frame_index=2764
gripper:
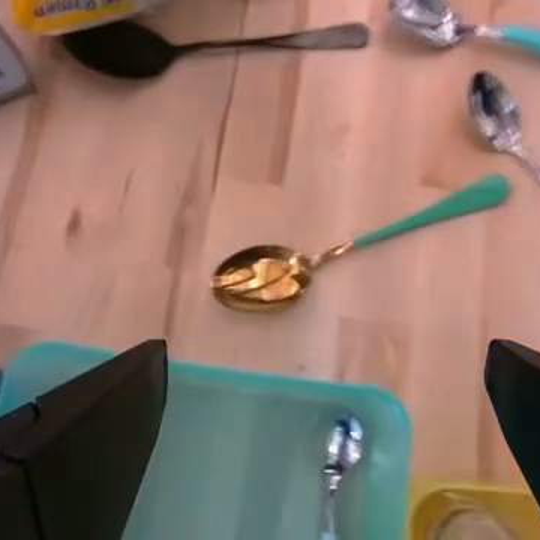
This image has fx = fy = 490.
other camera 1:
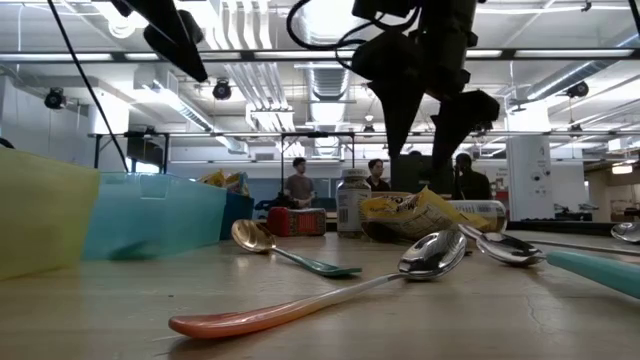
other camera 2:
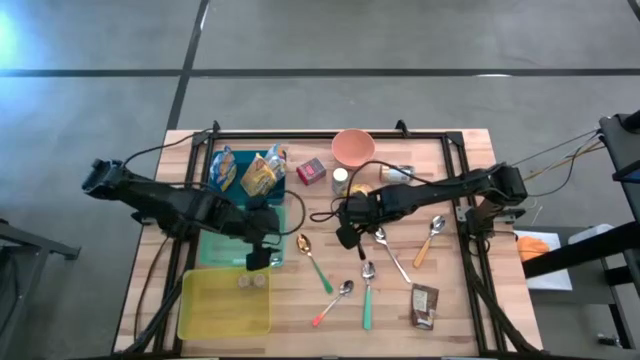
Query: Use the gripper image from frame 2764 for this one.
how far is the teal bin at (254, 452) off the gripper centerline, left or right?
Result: left 2.9cm
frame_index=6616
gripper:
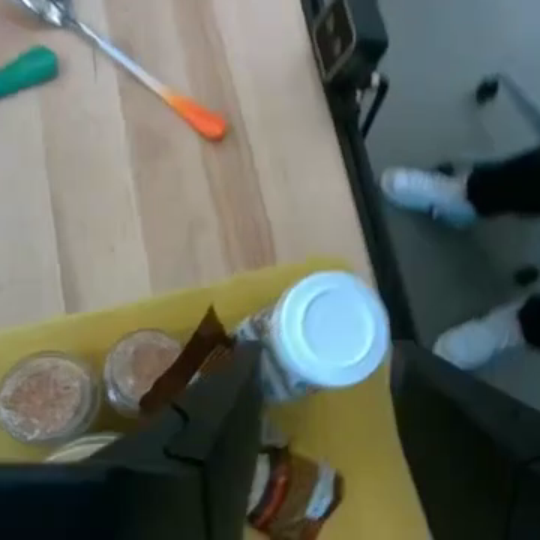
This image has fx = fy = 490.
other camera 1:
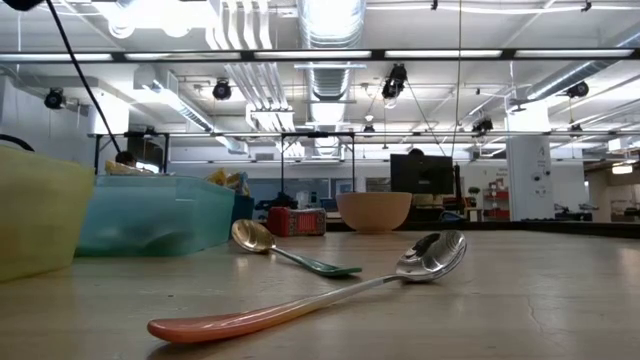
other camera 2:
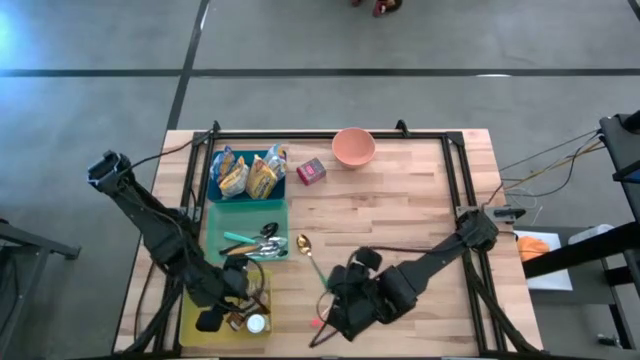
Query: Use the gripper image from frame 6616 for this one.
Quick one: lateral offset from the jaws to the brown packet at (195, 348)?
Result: left 5.1cm
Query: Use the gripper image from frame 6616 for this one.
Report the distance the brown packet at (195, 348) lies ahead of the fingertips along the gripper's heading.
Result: 9.7cm
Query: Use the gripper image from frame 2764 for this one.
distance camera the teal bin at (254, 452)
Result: 27.2cm
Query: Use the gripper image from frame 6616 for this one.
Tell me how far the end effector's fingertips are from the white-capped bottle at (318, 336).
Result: 7.4cm
